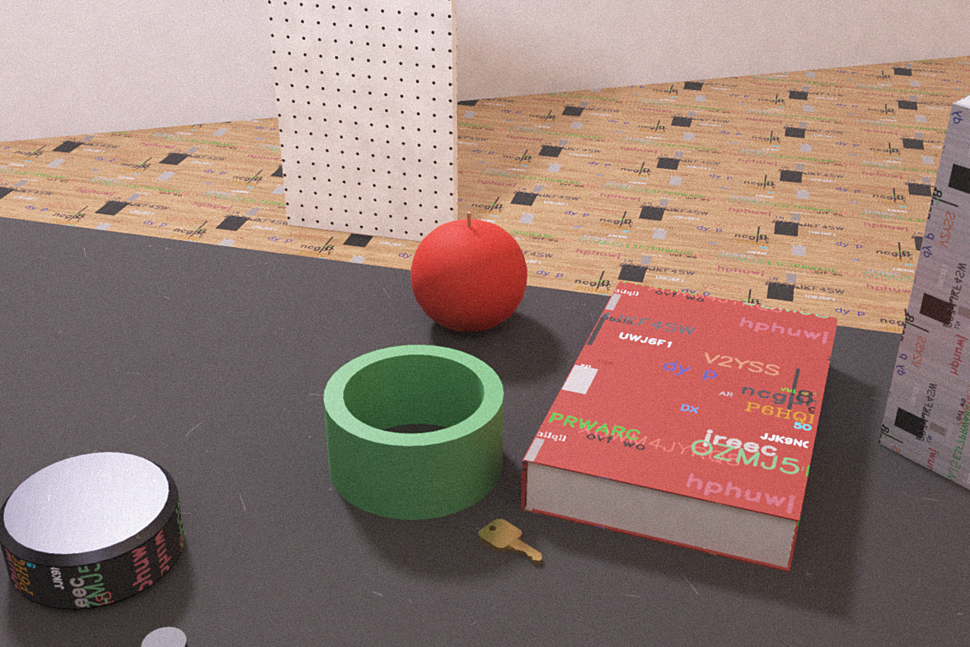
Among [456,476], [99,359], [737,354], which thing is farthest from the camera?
[99,359]

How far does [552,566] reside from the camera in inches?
22.89

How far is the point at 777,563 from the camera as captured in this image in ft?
1.905

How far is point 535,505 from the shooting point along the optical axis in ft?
2.022

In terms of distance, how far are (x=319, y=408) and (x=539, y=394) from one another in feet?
0.438

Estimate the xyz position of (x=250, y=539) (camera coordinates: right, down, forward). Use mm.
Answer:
(-120, 111, 597)

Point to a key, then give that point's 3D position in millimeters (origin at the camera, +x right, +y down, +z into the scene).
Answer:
(507, 539), at (11, 110, 593)

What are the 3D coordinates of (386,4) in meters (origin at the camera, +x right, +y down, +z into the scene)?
(-0.220, -0.710, 2.601)

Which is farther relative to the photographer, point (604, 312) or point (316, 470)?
point (604, 312)

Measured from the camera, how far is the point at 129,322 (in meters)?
0.783

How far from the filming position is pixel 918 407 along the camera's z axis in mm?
641

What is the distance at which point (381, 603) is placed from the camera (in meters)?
0.558

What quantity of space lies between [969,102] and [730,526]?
23.6 cm

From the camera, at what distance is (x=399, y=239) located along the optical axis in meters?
2.897

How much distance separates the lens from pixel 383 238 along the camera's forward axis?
9.528 feet

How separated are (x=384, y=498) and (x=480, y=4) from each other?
3195mm

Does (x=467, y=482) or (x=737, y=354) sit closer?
(x=467, y=482)

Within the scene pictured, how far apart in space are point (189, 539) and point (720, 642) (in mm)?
269
